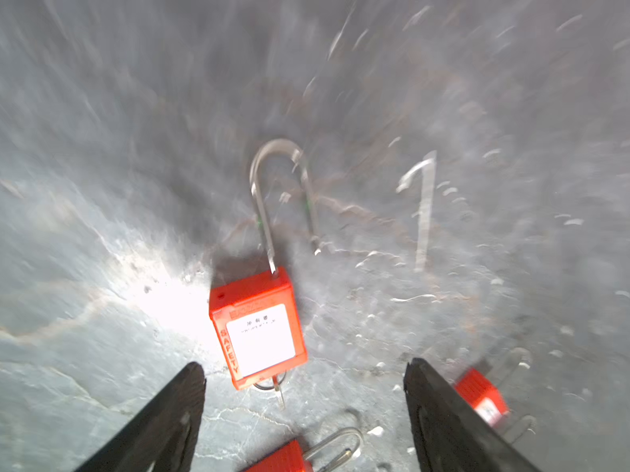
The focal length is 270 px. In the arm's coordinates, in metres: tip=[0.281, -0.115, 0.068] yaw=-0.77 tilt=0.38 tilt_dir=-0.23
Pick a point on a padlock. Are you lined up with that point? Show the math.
Padlock: pixel (286, 465)
Going straight down, the gripper lands at: (275, 317)
Gap right in the picture: about 0.007 m
Gap up in the picture: about -0.109 m
Picture right, in the arm's axes = (cos(yaw), sin(yaw)) = (cos(-0.77), sin(-0.77)) = (0.718, -0.696)
Picture up, in the arm's axes = (-sin(yaw), cos(yaw)) = (0.696, 0.718)
Move = gap right * picture right + gap up * picture up = 0.007 * (0.718, -0.696) + (-0.109) * (0.696, 0.718) = (-0.071, -0.083) m
Target = tip + move = (0.281, -0.115) + (-0.071, -0.083) = (0.210, -0.198) m
Distance to move = sqrt((-0.071)^2 + (-0.083)^2) = 0.109 m
Lined up (within 0.02 m)? 0.109 >= 0.02, so no
